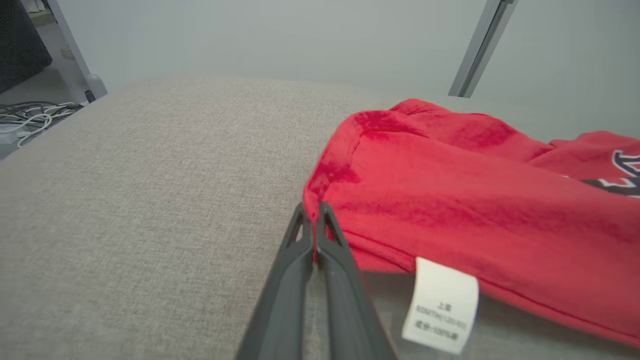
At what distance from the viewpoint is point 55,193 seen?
0.567ft

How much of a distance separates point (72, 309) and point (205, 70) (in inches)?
25.76

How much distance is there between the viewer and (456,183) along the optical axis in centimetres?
14.9

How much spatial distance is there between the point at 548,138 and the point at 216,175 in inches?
13.77

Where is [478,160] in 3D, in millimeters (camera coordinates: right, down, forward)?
(107, -21, 162)

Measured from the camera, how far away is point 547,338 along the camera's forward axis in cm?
12.1

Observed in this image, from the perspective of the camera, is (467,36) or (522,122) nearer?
(522,122)

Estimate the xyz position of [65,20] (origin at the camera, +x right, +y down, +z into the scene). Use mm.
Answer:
(-629, -426, 553)

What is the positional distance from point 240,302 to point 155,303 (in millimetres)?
44

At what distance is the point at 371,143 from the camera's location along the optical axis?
182mm

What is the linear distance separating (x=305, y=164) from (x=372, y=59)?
50.5cm

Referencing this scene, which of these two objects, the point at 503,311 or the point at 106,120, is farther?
the point at 106,120

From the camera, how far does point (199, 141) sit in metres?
0.220

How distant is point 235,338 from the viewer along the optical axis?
0.115 meters

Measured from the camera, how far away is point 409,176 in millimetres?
157

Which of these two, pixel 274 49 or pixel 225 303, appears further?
pixel 274 49

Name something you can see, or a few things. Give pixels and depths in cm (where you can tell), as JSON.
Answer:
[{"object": "white label", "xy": [440, 305]}, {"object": "slanted metal post", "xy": [479, 45], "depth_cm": 55.2}, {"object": "red garment", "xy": [449, 199], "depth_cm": 13.9}]

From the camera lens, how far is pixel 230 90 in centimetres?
31.2
